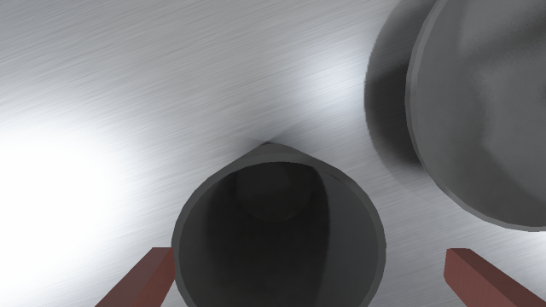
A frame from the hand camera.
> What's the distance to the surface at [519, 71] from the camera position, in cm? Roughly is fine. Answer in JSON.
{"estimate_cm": 19}
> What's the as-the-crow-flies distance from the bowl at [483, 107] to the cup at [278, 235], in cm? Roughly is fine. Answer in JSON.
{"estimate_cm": 15}
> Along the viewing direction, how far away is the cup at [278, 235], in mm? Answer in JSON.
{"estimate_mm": 190}
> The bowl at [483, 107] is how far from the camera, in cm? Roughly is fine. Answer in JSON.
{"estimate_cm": 19}
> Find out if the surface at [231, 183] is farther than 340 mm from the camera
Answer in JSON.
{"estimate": false}
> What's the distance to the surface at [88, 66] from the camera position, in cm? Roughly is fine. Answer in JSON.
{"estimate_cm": 19}
